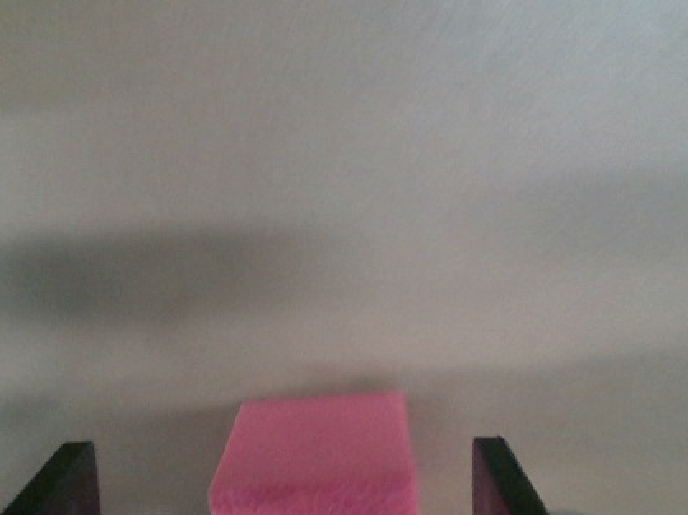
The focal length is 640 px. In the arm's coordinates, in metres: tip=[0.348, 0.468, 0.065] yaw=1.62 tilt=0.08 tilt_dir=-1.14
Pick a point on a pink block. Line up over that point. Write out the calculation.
Pink block: at (313, 492)
Going straight down, the gripper lands at: (312, 353)
Error right in the picture ≈ 0.005 m
Error up in the picture ≈ -0.019 m
Picture right, in the arm's axes = (cos(yaw), sin(yaw)) = (cos(1.62), sin(1.62)) = (-0.049, 0.999)
Picture up, in the arm's axes = (-sin(yaw), cos(yaw)) = (-0.999, -0.049)
Move = error right × picture right + error up × picture up = 0.005 × (-0.049, 0.999) + (-0.019) × (-0.999, -0.049) = (0.019, 0.006) m
New position = tip + move = (0.348, 0.468) + (0.019, 0.006) = (0.367, 0.474) m
Length of the move = √(0.019² + 0.006²) = 0.01992 m
Lined up before moving (within 0.02 m)? 0.01992 < 0.02, so yes
